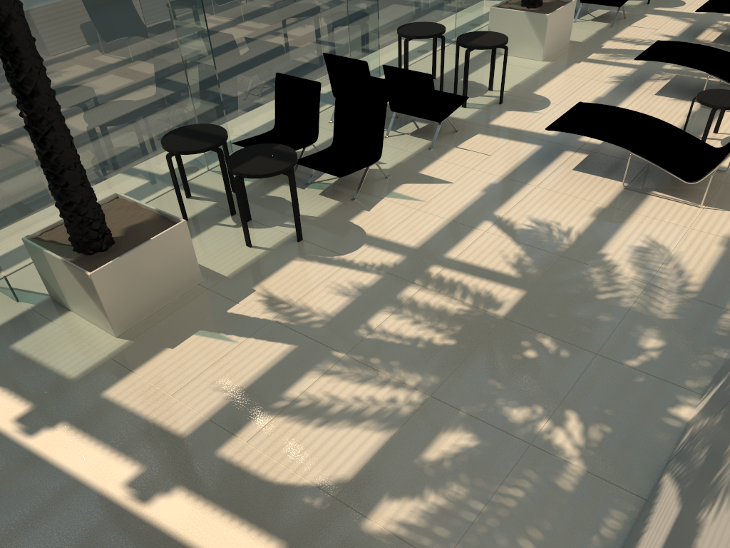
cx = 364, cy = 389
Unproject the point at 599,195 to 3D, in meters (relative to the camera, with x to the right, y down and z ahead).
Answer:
(2.52, -2.09, 6.69)

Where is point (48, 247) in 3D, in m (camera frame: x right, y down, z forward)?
(-2.69, -1.21, 5.28)

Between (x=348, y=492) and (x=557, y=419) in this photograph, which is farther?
(x=557, y=419)

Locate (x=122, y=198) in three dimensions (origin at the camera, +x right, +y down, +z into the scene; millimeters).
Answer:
(-2276, -1795, 5844)

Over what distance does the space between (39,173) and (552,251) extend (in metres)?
4.97

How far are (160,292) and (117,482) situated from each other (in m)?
1.98

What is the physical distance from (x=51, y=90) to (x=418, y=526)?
3934 millimetres

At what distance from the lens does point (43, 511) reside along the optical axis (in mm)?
4082

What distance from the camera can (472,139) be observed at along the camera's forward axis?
7.84 metres

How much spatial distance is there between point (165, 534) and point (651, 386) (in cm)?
359

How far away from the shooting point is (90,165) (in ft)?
20.8

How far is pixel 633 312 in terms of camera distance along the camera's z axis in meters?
5.26

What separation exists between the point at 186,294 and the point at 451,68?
647 cm

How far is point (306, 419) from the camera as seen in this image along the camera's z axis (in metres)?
4.56

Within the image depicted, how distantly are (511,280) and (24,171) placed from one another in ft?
15.3

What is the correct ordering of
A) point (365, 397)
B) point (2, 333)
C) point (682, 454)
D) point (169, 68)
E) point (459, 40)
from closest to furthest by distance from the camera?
point (682, 454), point (365, 397), point (2, 333), point (169, 68), point (459, 40)

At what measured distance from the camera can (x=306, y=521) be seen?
3.93 m

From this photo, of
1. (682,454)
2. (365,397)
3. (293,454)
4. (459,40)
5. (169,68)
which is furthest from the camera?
(459,40)

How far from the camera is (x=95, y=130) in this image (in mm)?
6236

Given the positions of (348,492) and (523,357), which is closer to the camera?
(348,492)

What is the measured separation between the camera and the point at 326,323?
5.34 m

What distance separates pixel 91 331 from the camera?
17.8ft

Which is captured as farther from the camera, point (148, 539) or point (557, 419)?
point (557, 419)
